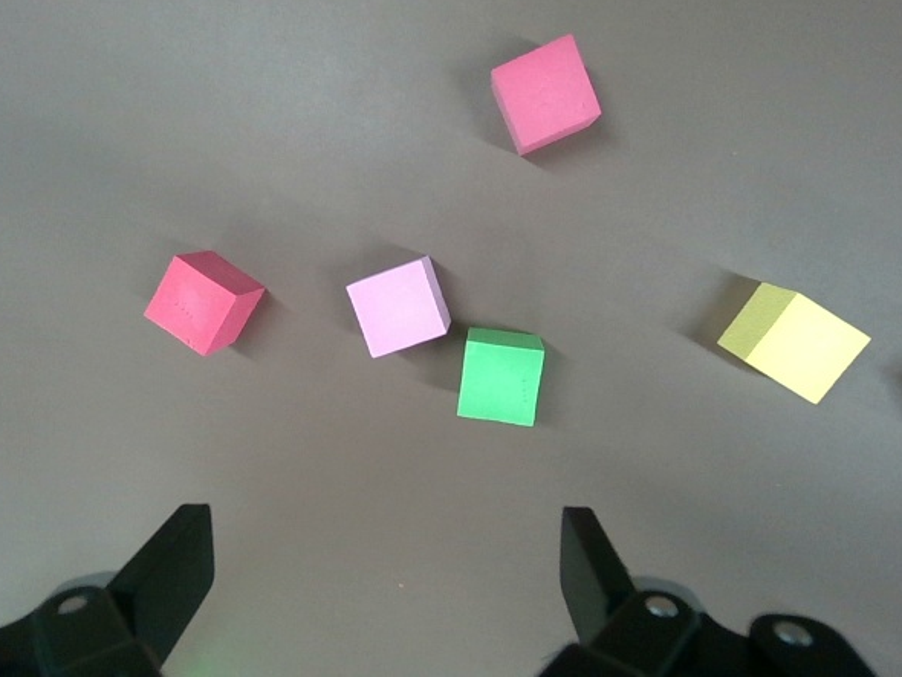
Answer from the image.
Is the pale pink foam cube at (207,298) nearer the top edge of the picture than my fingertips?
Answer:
yes
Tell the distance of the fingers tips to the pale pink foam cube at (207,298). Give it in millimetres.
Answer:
361 millimetres
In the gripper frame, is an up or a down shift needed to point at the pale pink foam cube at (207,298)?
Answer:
up
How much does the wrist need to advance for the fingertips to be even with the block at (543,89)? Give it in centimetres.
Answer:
27.1 centimetres
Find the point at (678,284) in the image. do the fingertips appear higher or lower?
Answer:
lower
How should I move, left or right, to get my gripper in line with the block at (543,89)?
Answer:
right
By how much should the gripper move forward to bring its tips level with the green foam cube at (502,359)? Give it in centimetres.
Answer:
29.2 centimetres
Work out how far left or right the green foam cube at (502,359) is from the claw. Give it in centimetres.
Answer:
right by 7.0 centimetres
